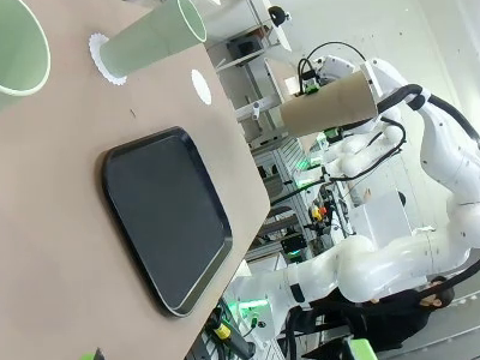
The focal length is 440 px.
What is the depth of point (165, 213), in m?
0.673
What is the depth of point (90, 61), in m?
0.608
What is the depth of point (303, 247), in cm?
266.7
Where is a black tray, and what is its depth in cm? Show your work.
Position in the image: (159, 190)
Endpoints: (137, 141), (203, 288)
Size in pixels = √((203 - 137)² + (288 - 141)²) = 161 px
True size ≈ 25.8 cm
Distance = focal length × true size / size in pixels = 440 × 25.8 / 161 = 70.5 cm
